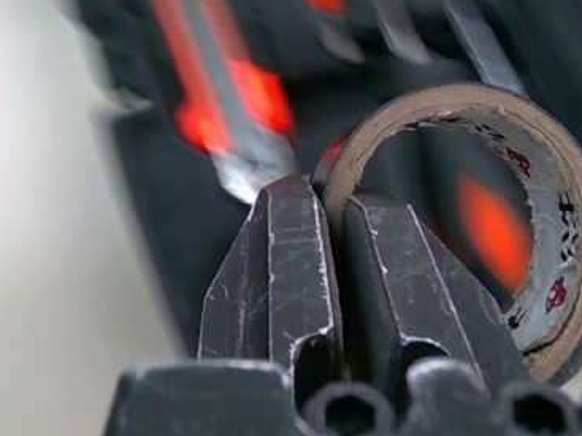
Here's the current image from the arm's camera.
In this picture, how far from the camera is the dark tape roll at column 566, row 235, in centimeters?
10.0
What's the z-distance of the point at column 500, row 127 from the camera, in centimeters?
10.0
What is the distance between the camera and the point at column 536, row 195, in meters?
0.107
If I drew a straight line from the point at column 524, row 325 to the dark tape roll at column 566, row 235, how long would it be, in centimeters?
1.6
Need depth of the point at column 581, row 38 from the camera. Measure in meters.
0.193
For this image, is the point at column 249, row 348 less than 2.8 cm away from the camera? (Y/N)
N
